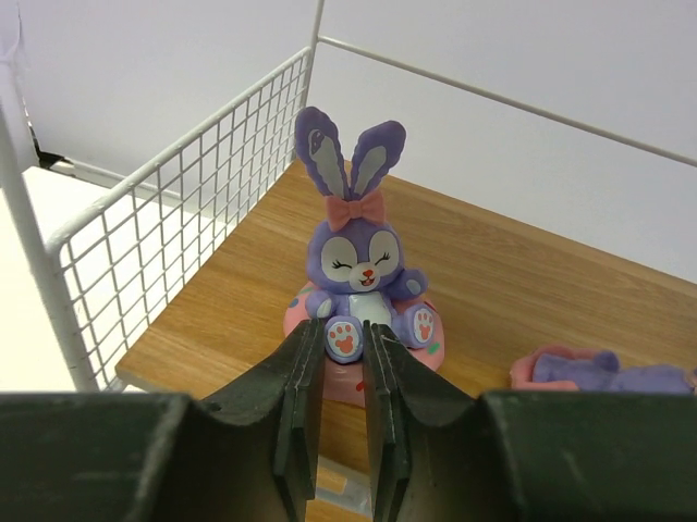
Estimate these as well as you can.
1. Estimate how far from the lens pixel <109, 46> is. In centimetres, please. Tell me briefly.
Approximately 47.6 cm.
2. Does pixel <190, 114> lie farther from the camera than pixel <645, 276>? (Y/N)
Y
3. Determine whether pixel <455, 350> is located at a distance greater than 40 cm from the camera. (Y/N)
N
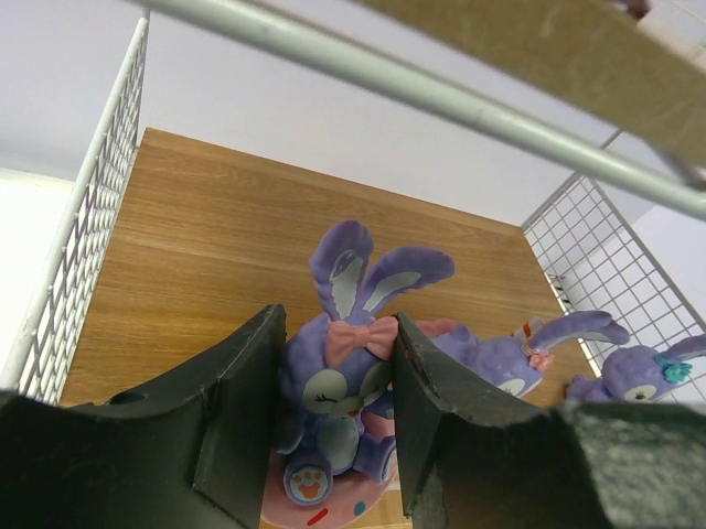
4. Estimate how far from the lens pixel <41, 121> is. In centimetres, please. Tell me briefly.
Approximately 43.6 cm.
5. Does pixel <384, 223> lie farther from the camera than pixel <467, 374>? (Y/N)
Y
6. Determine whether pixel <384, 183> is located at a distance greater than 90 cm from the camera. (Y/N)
N
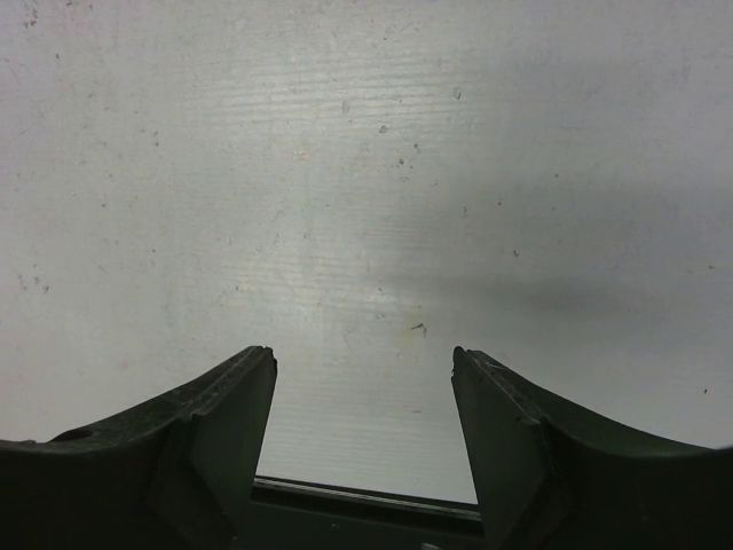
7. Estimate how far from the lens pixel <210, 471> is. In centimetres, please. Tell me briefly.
Approximately 9.0 cm.
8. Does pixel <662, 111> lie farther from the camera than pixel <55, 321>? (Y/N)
N
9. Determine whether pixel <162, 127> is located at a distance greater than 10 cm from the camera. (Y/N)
Y
